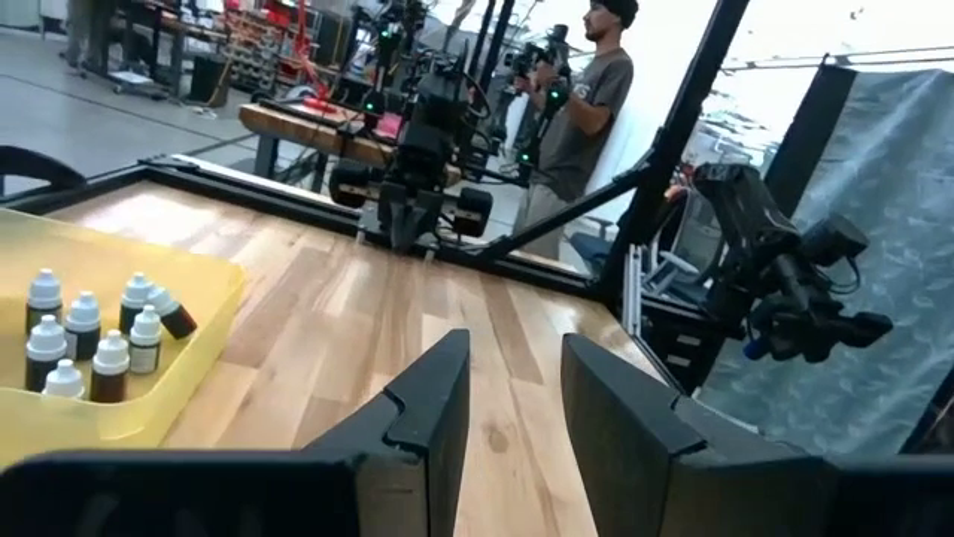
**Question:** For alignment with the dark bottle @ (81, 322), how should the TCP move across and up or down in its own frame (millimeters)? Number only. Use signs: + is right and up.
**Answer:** -267, -80

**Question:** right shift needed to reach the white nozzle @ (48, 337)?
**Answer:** No

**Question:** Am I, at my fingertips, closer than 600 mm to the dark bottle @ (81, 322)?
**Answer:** Yes

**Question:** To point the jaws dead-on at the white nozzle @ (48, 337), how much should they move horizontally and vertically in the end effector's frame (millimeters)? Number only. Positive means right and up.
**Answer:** -256, -72

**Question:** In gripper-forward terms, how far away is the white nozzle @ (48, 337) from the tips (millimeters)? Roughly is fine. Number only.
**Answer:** 144

